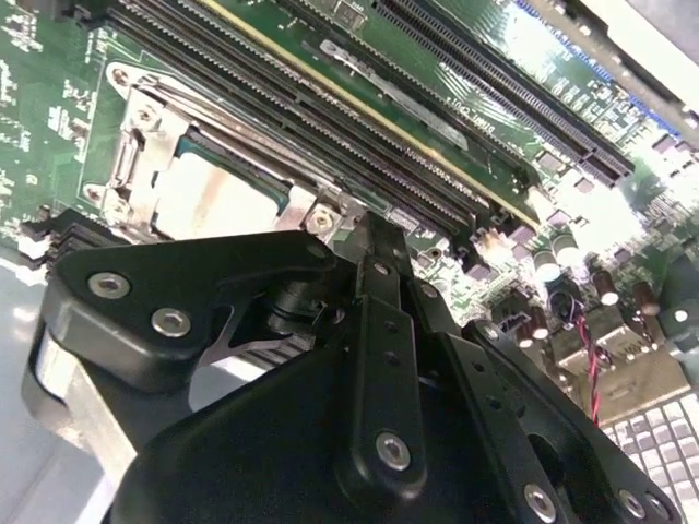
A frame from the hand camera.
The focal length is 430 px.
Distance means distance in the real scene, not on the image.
| the point at (536, 261) distance from the point at (655, 301) | 1.8 in |
| depth of the point at (655, 301) | 6.2 in |
| depth at the point at (536, 261) | 6.3 in |
| lens-to-point at (186, 126) distance | 5.7 in |
| farthest of the point at (222, 353) and the point at (116, 140) | the point at (116, 140) |
| distance camera to the point at (47, 299) | 2.7 in |
| the point at (336, 479) range from camera | 2.4 in |
| the point at (222, 353) distance from the point at (47, 299) | 1.4 in |
